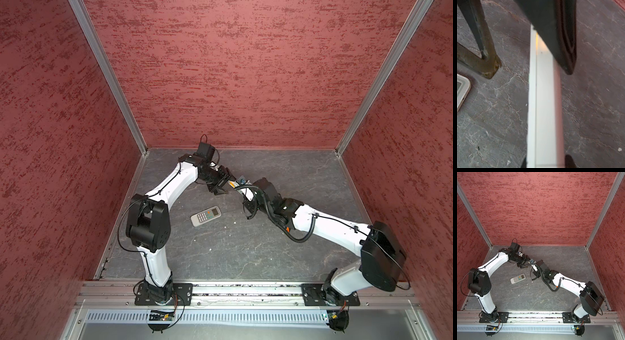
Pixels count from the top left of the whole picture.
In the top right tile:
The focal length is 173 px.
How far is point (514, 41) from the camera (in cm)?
32.3
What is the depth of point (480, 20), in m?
0.130
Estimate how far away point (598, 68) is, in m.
0.349
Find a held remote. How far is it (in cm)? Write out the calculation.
Position in the image: (545, 106)
Edges: (527, 126), (562, 125)
Apparent size = sqrt((562 - 527)^2 + (126 - 125)^2) = 35 px
Real size: about 1.6 cm
Depth = focal length * real size / apparent size = 173 * 1.6 / 35 = 7.9 cm
